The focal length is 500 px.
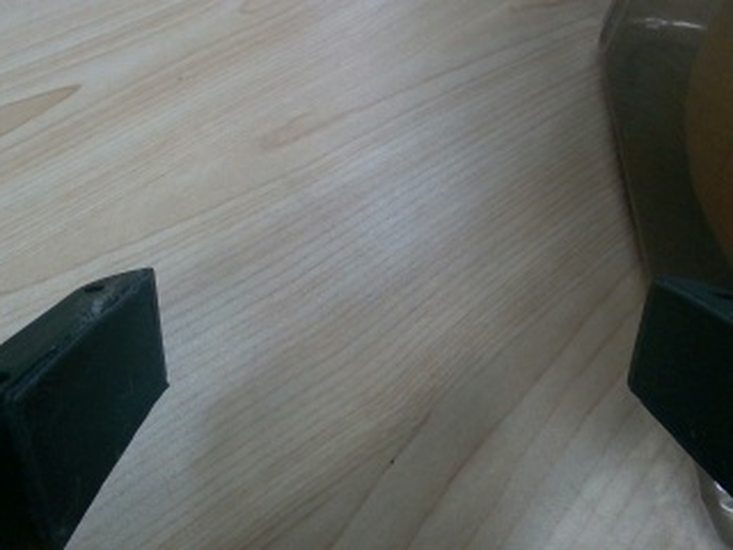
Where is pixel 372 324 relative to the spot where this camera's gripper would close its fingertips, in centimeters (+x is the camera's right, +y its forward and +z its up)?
(-0.4, 1.9, -0.6)

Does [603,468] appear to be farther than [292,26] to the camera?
No

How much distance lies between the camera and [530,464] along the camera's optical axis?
0.122m

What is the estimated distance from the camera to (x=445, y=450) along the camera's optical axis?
121mm

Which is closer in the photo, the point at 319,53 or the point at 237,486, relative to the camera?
the point at 237,486

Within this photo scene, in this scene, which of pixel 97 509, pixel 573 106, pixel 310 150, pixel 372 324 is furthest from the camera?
pixel 573 106

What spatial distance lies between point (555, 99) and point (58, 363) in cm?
17.3

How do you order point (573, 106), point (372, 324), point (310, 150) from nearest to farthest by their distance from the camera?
point (372, 324) < point (310, 150) < point (573, 106)

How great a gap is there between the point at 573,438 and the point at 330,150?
4.20 inches

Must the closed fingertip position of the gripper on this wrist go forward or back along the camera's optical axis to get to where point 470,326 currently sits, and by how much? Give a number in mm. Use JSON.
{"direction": "forward", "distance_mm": 22}

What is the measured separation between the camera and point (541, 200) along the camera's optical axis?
0.515 ft

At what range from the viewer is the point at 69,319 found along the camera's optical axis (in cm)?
6.8

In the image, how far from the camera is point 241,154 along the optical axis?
152 millimetres

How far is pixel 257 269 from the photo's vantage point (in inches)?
5.36

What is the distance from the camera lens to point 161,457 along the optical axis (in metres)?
0.113

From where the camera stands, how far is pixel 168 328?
126mm

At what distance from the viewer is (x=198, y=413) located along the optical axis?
0.118 meters

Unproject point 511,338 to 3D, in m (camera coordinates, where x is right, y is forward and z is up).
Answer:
(0.039, 0.136, -0.017)

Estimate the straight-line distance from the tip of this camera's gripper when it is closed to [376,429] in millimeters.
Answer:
31

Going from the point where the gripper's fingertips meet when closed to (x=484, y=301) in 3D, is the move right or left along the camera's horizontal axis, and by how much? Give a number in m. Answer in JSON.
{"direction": "right", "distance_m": 0.027}

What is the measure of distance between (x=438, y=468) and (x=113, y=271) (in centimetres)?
9.8

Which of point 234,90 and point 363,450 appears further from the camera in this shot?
point 234,90

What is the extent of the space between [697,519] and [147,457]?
13.2 centimetres

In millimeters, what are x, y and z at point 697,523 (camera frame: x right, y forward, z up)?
(79, 121, -60)

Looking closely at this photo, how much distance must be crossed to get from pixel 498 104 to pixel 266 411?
0.127 metres

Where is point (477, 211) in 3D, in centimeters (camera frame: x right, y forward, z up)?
(3.4, 15.2, 1.9)
